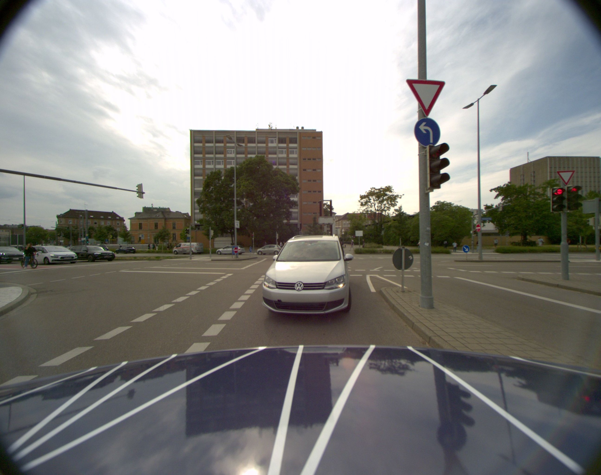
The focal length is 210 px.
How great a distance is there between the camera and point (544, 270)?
11.5m

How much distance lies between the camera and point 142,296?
675 centimetres

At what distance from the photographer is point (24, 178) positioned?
34.9 ft

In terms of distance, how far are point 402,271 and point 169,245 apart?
5263 cm

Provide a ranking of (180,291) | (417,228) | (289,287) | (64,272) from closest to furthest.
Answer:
(289,287) → (180,291) → (64,272) → (417,228)

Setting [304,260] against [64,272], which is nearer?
[304,260]

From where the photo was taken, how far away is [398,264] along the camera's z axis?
5427 millimetres

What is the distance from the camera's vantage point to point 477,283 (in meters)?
7.95

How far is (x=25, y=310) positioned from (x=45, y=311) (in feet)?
2.53

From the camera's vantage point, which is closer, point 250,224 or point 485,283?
point 485,283

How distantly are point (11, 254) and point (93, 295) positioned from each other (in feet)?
79.3

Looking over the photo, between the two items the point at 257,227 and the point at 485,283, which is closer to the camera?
the point at 485,283

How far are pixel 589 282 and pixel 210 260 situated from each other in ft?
78.1

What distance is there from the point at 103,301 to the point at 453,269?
51.2 ft

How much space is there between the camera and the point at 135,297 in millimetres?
6702

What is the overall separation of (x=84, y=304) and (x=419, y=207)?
923 cm

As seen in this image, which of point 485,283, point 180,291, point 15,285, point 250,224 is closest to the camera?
point 180,291

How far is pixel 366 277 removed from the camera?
939 cm

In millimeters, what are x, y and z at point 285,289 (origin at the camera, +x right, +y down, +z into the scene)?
(-311, 929, 3959)

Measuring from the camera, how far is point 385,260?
18.4 m

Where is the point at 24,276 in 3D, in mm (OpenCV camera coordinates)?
(-15553, 2079, 11864)

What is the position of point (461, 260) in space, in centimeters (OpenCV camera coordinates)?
(1420, 181, 1873)

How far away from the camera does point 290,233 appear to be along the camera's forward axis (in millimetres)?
49633
